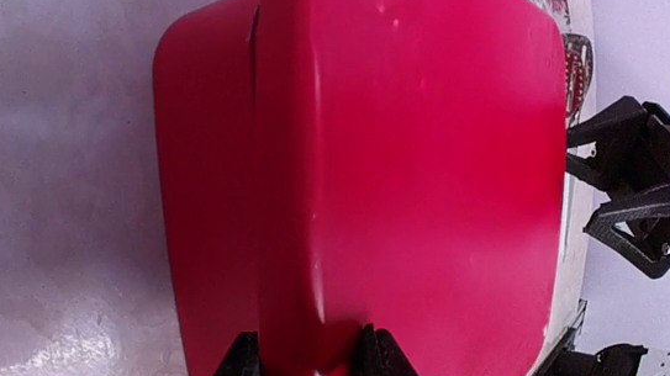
The gripper should back off from the red tin lid at (405, 144); which way should it move sideways? Left.
Assuming the camera doesn't move, which way should the rounded-square red box at (201, 206) be pushed sideways so it sits in the horizontal centre of the image? Right.
In the image, is the red tin lid at (405, 144) down or up with respect to the rounded-square red box at (201, 206)? Up.
